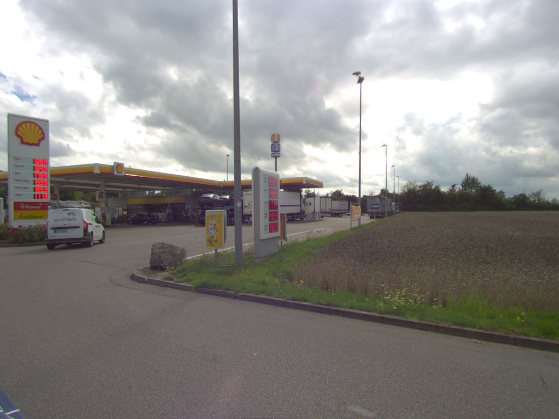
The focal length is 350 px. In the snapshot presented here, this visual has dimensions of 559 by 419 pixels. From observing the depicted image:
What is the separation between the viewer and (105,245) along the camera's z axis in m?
17.7

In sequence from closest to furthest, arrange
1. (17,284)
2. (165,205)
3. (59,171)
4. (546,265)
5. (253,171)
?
(546,265), (17,284), (253,171), (59,171), (165,205)

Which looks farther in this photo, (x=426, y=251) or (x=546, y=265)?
(x=426, y=251)

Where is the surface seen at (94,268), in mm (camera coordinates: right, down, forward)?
(-5173, 1606, 9468)

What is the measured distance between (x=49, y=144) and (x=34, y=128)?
114cm

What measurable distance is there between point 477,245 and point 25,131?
22.8 m

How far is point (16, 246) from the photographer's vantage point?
17.2 m

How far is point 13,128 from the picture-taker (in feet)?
62.2

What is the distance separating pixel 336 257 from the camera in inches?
364

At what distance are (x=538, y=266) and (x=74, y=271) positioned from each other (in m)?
10.8

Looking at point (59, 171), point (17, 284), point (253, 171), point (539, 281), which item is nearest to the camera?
point (539, 281)

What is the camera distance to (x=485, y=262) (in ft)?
26.8

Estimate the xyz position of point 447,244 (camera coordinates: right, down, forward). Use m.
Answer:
(5.01, 1.02, 10.71)

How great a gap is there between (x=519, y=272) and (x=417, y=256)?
2.44 metres

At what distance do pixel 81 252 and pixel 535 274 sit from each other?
1449cm

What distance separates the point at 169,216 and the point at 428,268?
4992 cm

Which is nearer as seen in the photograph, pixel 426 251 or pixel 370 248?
pixel 426 251

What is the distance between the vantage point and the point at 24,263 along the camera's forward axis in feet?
35.3

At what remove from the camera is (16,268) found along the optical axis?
963 centimetres

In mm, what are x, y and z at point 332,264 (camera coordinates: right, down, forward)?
(1150, 1180, 7735)

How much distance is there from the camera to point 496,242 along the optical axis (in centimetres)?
1050

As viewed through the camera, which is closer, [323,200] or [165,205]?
[165,205]

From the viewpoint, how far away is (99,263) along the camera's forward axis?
1069 cm
